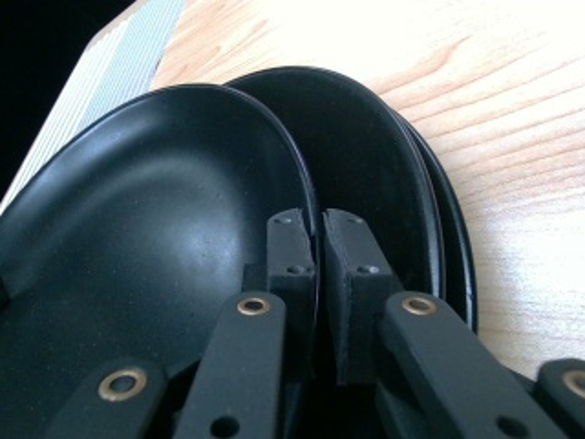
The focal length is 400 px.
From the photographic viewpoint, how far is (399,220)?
0.299 feet

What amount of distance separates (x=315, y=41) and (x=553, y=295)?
0.612 ft

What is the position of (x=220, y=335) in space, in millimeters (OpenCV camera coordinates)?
(-11, 18, 62)

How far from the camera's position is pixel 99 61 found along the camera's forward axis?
549mm

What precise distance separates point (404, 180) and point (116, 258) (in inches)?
6.28

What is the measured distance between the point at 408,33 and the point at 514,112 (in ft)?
0.242

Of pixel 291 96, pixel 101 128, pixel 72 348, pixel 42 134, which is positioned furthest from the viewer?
pixel 42 134

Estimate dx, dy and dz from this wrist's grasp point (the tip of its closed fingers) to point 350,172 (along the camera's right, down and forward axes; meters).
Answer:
(0.011, -0.020, 0.003)

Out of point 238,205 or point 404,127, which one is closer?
point 404,127

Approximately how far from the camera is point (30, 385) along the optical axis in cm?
18.2

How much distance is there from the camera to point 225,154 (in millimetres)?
176

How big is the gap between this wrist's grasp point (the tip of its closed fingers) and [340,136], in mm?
36

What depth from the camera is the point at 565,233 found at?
0.113m

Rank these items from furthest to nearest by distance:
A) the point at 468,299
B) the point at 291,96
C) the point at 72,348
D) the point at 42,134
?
1. the point at 42,134
2. the point at 72,348
3. the point at 291,96
4. the point at 468,299

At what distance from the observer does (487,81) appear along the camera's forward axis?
0.492 feet

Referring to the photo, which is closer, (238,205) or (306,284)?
(306,284)

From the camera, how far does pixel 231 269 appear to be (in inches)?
6.38

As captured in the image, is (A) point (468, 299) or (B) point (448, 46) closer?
(A) point (468, 299)

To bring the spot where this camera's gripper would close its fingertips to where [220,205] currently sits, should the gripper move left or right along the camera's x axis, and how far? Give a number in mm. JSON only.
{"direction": "left", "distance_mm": 37}

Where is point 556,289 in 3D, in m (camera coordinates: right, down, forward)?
(0.071, 0.019, 0.108)

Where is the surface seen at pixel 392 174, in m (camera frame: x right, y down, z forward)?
(0.024, -0.011, 0.096)

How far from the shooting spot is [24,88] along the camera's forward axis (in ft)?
3.285

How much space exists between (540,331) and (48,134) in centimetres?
62.0

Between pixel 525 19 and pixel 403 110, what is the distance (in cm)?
5.4

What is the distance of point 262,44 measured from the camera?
272 mm

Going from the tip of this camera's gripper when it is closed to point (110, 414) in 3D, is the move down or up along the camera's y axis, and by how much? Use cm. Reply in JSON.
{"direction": "down", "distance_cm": 1.8}
